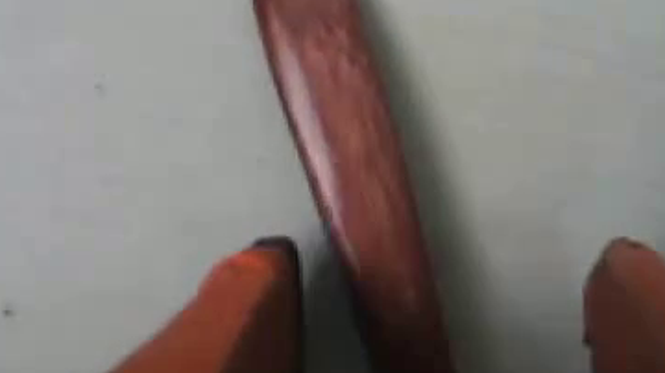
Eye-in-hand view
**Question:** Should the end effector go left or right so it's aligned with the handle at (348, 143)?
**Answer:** Left

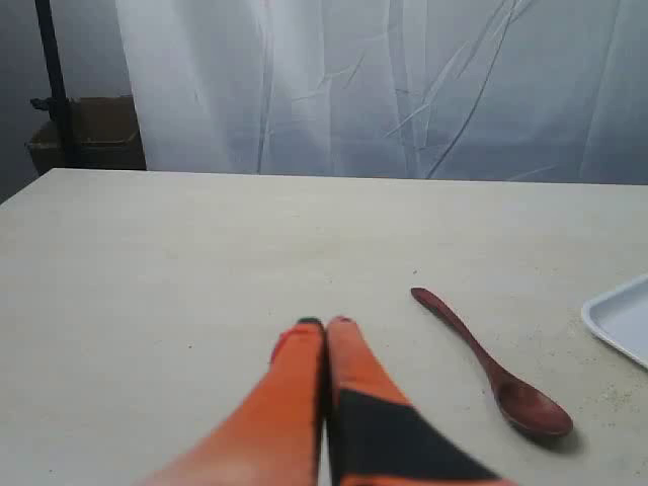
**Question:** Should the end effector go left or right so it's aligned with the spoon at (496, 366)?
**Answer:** Right

